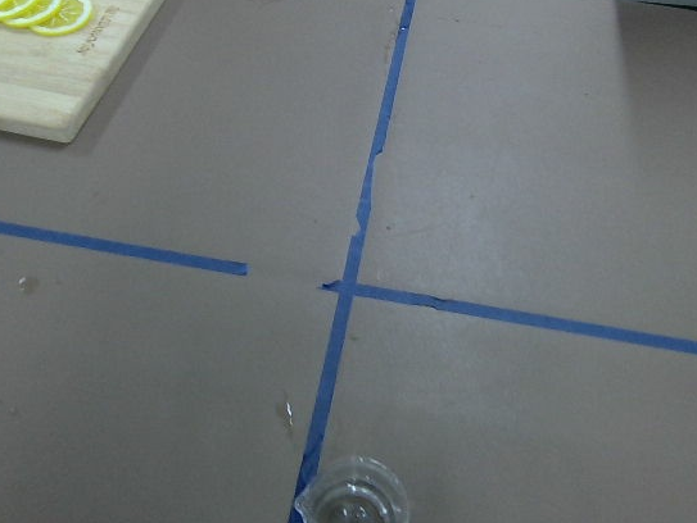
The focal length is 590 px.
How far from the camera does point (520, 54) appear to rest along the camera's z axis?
1.845ft

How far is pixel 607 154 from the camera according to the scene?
49.5cm

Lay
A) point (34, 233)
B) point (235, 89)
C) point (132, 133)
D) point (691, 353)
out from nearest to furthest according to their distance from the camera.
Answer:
point (691, 353), point (34, 233), point (132, 133), point (235, 89)

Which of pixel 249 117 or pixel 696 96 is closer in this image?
pixel 249 117

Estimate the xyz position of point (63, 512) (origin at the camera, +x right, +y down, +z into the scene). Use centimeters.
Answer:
(-15.7, 13.8, 32.5)

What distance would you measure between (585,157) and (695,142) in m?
0.103

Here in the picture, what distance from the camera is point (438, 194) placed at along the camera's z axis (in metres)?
0.463

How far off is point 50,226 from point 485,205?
0.322m

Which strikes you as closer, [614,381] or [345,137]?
[614,381]

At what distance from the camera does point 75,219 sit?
1.428 feet

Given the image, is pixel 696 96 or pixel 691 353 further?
pixel 696 96

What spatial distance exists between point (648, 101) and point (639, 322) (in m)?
0.235

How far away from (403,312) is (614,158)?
9.32 inches

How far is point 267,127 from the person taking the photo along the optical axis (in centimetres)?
49.5

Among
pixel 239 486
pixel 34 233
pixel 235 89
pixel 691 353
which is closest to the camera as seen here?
pixel 239 486

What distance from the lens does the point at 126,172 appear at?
462 millimetres

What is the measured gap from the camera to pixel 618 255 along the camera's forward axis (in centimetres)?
43.7

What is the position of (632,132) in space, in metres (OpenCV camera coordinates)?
(0.244, -0.111, 0.511)

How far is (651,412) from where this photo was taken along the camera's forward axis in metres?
0.371

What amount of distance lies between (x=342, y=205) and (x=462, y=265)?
10.2 cm

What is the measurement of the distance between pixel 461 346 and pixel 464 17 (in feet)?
1.182

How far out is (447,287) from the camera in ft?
1.366

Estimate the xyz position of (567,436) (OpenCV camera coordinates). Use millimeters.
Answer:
(135, 108, 360)
